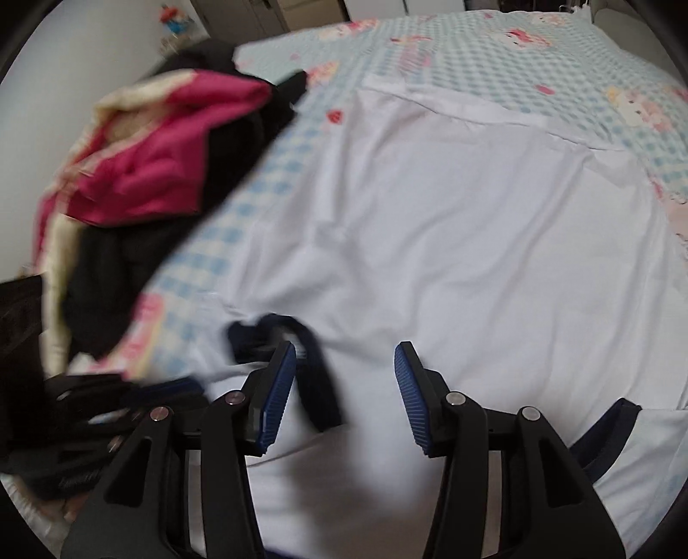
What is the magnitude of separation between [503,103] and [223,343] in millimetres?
408

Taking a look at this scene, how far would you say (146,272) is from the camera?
225 millimetres

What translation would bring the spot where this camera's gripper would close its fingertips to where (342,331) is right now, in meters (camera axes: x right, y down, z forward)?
(0.000, -0.008, 0.016)

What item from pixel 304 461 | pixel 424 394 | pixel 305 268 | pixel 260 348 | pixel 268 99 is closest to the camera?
pixel 424 394

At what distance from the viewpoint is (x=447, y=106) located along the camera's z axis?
0.244 meters

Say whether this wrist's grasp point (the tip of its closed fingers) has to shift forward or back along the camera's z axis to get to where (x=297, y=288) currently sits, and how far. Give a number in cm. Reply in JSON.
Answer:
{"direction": "forward", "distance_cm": 3.4}

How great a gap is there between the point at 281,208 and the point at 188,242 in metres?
0.119

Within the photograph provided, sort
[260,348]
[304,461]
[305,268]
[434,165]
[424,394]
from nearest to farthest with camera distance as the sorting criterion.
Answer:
[424,394], [304,461], [260,348], [305,268], [434,165]

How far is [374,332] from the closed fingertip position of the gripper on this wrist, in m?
0.022

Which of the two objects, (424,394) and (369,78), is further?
(369,78)

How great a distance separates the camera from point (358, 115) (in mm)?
243

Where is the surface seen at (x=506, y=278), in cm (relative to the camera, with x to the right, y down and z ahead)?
(9.7, 0.0, 13.2)

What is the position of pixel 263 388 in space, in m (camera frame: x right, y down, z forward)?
(-0.026, 0.036, 0.080)

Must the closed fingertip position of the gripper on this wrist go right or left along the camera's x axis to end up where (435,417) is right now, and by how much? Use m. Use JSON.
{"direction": "right", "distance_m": 0.027}

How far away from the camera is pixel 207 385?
0.483 feet

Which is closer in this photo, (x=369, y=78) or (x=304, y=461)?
(x=304, y=461)

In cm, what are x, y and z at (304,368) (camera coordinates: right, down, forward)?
(-1.9, 4.7, 13.3)

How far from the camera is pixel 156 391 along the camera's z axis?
0.371 ft

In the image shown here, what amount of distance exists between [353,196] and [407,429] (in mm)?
164

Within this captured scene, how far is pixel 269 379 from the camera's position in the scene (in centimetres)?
8.6

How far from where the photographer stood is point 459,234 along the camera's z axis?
0.159 meters

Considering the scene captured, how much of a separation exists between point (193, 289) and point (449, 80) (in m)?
0.441

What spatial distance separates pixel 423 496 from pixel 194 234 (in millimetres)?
290

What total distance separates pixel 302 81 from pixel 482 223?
48.4 centimetres

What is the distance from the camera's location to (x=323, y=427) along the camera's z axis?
12.0 centimetres

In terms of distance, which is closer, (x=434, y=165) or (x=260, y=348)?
(x=260, y=348)

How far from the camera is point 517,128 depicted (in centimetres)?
20.0
